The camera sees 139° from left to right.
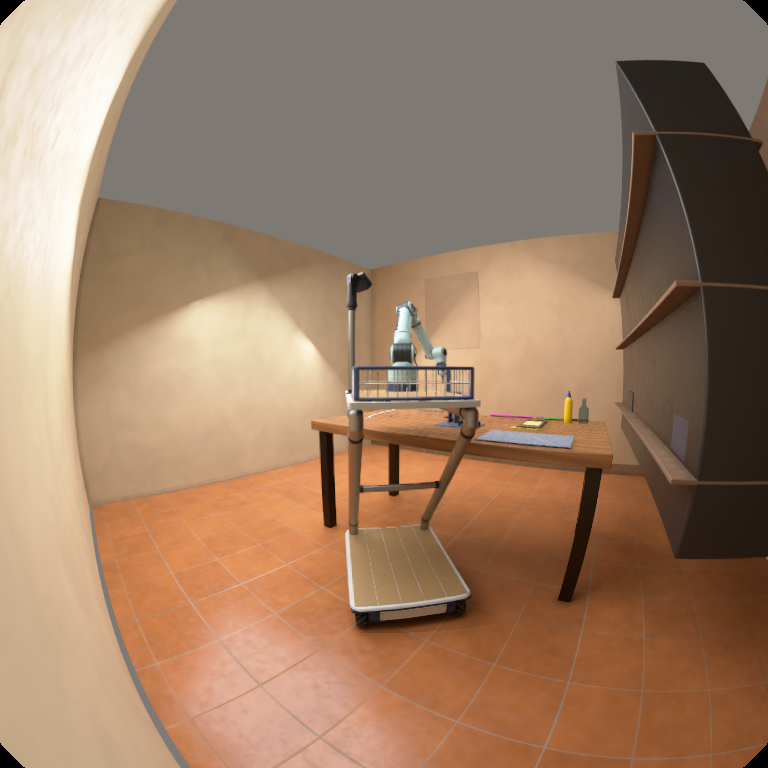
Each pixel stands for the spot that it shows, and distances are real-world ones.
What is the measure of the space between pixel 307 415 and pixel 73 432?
258.6 cm

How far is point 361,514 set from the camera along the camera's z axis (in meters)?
2.252

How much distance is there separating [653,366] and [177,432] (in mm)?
3473

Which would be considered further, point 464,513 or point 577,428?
point 464,513

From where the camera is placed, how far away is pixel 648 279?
3.629 ft

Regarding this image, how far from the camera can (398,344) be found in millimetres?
1621

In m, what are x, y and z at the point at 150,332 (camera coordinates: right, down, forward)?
(-2.023, -0.446, 2.205)

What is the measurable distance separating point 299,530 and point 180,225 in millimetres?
2856

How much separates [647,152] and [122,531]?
3327mm

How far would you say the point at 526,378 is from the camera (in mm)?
3281

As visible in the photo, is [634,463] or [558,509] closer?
[558,509]

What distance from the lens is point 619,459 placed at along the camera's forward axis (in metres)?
2.632

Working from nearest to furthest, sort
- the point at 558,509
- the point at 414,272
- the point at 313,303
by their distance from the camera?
the point at 558,509 → the point at 313,303 → the point at 414,272

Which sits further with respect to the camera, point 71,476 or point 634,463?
point 634,463

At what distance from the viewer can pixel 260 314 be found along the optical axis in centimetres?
313.4

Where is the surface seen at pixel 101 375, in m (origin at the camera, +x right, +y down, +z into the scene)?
(-2.298, -0.069, 1.857)

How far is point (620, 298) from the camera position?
2333 mm

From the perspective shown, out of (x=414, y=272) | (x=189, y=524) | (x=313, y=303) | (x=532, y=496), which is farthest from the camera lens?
(x=414, y=272)

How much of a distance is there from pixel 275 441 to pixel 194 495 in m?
1.153

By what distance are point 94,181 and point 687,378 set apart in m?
2.897

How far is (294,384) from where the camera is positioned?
139.17 inches

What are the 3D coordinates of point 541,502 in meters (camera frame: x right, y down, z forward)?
(1.304, 0.981, 2.278)

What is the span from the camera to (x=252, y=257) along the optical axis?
9.821 feet
